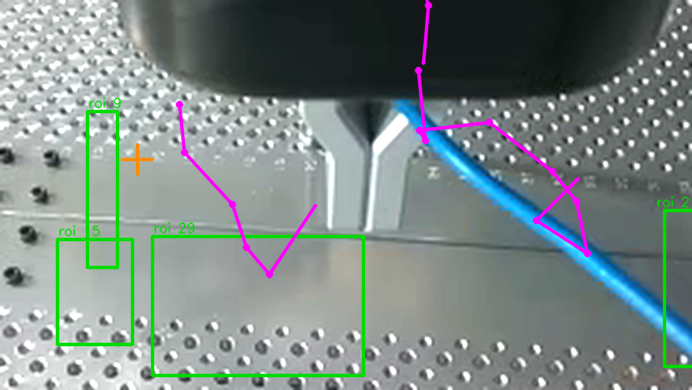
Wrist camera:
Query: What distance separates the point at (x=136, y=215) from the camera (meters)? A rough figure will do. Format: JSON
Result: {"estimate_m": 0.54}
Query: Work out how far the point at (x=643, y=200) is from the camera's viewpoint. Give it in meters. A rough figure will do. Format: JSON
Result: {"estimate_m": 0.57}
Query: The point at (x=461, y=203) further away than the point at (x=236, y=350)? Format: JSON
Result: {"estimate": true}
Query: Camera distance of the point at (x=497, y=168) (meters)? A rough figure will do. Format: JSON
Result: {"estimate_m": 0.58}
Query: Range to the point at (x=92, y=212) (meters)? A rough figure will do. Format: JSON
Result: {"estimate_m": 0.54}
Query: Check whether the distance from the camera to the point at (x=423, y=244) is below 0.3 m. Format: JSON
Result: {"estimate": false}
